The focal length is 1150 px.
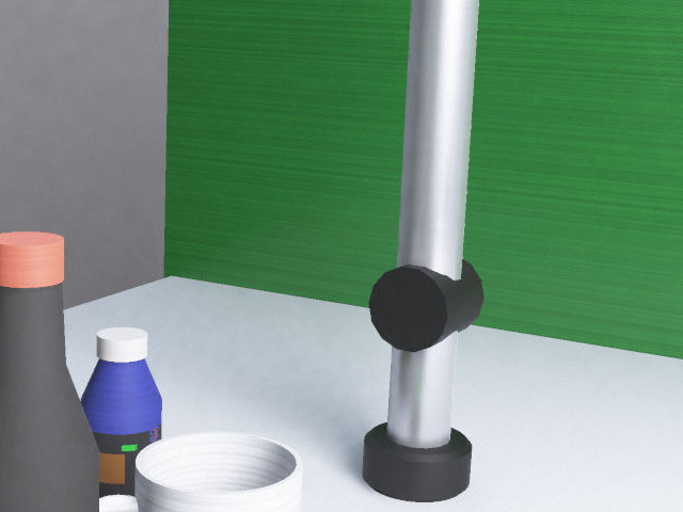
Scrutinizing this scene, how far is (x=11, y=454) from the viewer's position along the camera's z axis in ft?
1.503

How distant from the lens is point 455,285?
30.80 inches

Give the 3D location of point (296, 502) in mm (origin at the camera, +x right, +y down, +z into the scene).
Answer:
(-22, 119, 555)

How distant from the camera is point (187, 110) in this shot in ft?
4.559

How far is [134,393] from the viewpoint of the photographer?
0.676 metres

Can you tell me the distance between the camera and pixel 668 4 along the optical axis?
1.134m

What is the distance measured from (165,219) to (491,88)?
44.8 cm

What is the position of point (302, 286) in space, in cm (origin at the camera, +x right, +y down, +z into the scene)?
(-4.6, 3.6, 136.1)

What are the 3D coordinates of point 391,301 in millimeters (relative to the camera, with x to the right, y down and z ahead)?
(34, 31, 782)

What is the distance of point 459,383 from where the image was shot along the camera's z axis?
42.00 inches

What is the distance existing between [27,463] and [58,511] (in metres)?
0.025

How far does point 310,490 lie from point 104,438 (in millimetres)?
187

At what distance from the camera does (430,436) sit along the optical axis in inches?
31.59

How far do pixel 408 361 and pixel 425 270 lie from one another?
67mm

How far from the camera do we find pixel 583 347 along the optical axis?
1.211m

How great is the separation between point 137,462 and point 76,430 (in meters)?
0.088

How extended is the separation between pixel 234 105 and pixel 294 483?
867 millimetres

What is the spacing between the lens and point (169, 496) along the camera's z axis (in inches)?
20.87
